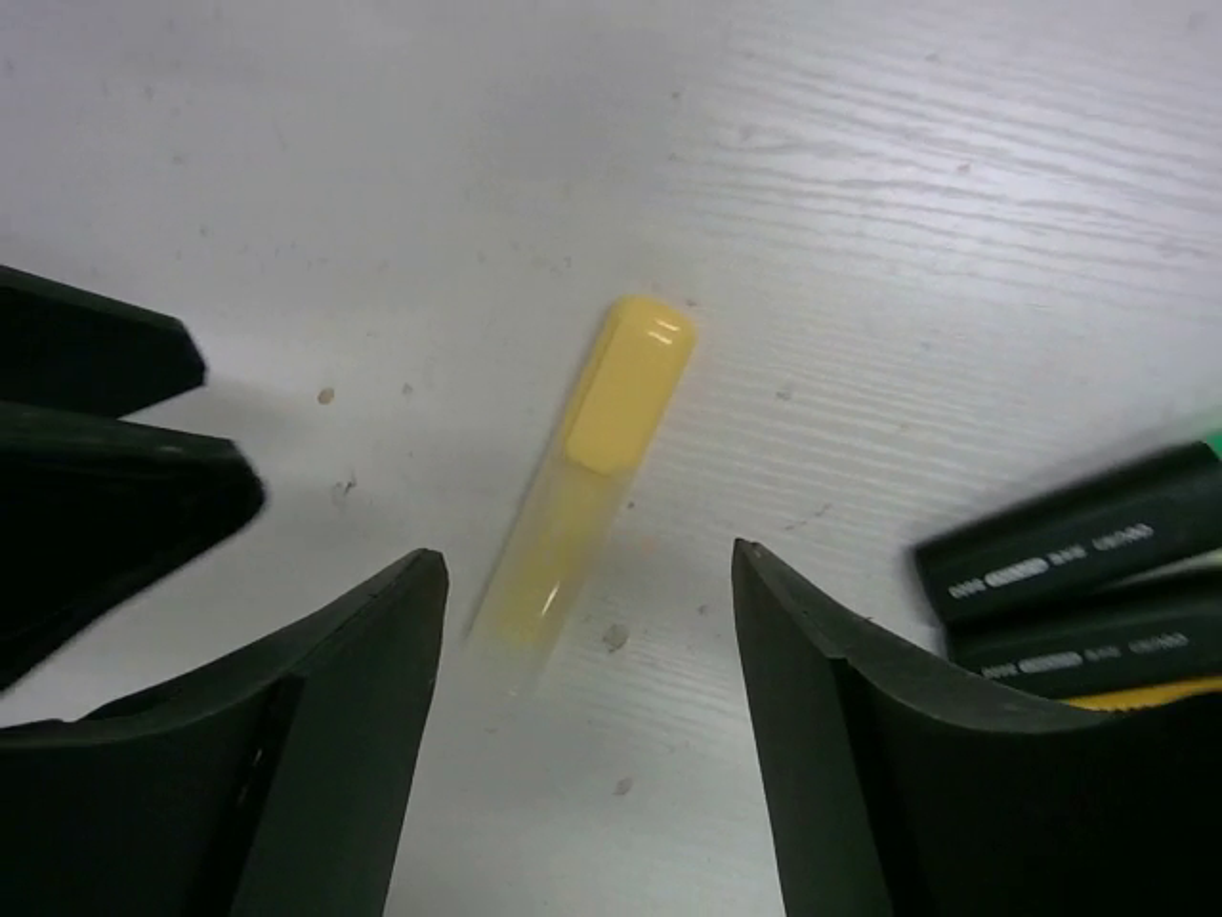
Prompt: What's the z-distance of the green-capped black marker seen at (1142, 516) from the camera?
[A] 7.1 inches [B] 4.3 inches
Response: A

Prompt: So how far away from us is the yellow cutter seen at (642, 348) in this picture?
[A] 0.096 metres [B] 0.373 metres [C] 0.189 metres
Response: C

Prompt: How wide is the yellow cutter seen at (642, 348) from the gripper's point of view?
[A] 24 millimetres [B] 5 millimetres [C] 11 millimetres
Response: A

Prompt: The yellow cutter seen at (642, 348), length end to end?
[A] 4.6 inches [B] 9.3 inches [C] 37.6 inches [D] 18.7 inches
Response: A

